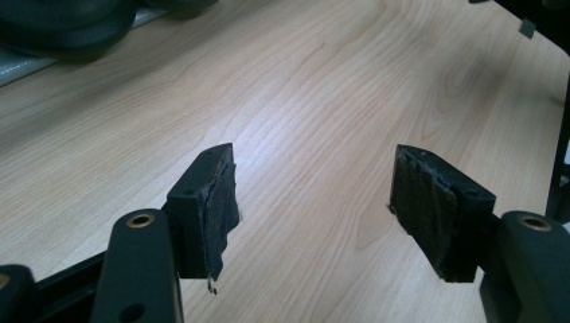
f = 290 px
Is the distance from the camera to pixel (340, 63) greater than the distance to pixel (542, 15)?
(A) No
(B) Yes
(A) No

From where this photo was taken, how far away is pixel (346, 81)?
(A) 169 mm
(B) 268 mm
(B) 268 mm

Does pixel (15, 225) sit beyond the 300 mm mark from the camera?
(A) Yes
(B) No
(B) No

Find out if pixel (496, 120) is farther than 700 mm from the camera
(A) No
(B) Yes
(A) No

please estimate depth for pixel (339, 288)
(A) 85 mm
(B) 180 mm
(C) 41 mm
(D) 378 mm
(B) 180 mm

